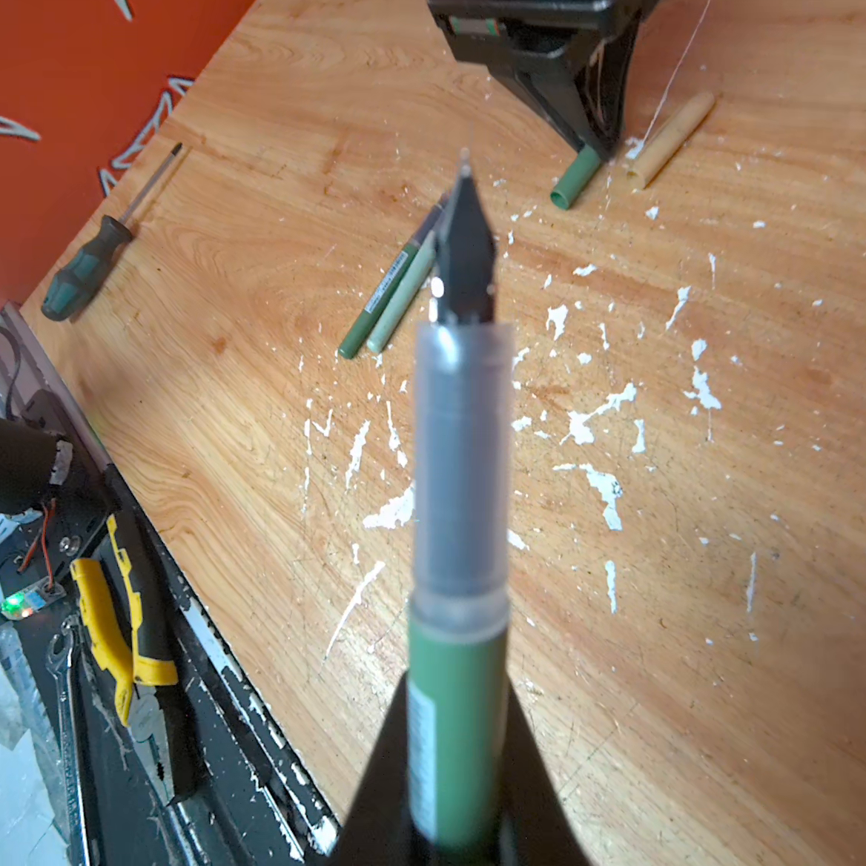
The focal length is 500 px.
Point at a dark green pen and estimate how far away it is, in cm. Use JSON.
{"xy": [378, 302], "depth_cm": 31.5}
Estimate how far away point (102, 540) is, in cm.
35.7
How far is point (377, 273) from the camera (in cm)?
33.8
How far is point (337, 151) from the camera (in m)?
0.412
